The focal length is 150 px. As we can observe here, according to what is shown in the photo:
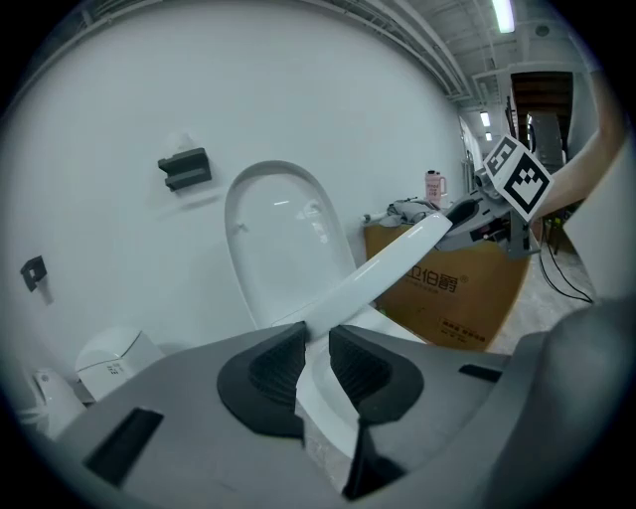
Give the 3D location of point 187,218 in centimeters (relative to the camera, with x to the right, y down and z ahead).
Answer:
(-49.5, -13.2, 46.0)

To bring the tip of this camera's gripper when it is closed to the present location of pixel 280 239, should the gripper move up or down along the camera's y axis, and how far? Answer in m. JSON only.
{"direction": "up", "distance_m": 0.095}

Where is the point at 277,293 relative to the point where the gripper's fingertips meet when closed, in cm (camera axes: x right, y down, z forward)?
(-13.1, 7.6, 34.2)

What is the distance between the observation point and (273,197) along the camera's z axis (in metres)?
0.44

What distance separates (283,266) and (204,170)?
0.43 meters

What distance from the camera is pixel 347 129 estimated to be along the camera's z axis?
686 millimetres

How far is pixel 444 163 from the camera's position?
1329 millimetres

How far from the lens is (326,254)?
0.53 meters

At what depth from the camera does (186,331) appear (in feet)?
1.70

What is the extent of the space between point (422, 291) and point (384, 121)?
111.4 cm

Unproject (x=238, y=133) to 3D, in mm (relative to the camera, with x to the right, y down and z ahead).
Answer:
(-317, -485, 473)

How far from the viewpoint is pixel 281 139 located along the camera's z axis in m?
0.56

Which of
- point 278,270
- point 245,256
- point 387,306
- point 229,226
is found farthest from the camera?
point 387,306

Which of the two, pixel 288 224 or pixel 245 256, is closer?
pixel 245 256

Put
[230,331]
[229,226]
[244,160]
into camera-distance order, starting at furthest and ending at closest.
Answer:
[230,331] → [244,160] → [229,226]

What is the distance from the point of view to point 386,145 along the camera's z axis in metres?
0.83

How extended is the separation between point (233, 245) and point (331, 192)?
54.5cm

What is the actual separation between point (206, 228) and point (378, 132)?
111.5 cm

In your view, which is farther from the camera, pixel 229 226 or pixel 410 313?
pixel 410 313

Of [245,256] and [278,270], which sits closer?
[245,256]

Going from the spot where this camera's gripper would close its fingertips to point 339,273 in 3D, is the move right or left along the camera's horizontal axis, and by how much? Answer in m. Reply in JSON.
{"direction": "right", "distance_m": 0.076}

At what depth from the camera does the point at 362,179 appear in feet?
2.62

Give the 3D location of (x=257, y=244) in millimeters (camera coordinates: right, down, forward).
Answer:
(-173, -25, 420)

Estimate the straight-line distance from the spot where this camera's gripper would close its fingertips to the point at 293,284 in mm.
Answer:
380

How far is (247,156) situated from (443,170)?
6.844 feet

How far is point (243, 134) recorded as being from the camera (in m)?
0.48

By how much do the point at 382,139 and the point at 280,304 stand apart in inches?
44.30
